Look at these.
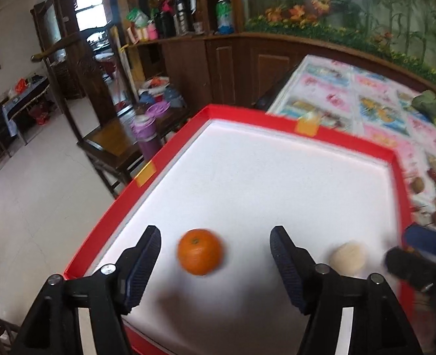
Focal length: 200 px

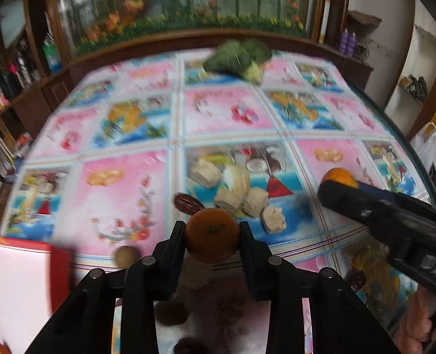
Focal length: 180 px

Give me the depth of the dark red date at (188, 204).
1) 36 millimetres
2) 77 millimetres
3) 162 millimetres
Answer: 3) 162 millimetres
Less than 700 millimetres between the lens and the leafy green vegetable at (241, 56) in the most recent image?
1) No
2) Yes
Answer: 2) Yes
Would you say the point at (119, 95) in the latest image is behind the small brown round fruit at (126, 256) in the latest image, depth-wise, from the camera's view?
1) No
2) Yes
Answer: 2) Yes
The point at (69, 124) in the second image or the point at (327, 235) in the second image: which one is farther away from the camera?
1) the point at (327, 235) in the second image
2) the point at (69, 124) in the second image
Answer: 2) the point at (69, 124) in the second image
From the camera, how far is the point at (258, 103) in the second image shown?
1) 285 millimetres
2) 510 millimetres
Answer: 1) 285 millimetres
